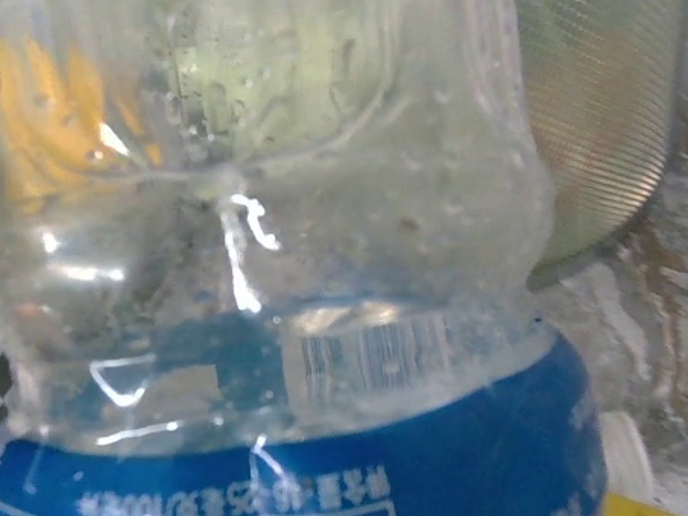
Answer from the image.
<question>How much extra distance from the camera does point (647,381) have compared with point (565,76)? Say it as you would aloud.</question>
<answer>Seven centimetres.</answer>
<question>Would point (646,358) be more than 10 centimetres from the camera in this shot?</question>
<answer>Yes.</answer>
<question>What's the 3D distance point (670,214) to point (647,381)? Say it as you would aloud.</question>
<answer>Ten centimetres.</answer>
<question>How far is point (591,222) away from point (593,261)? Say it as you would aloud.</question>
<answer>Four centimetres.</answer>
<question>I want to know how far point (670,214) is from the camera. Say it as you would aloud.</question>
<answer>Thirty-three centimetres.</answer>
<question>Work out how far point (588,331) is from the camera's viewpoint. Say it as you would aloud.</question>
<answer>Thirty-two centimetres.</answer>
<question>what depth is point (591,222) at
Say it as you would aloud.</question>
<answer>Thirty centimetres.</answer>
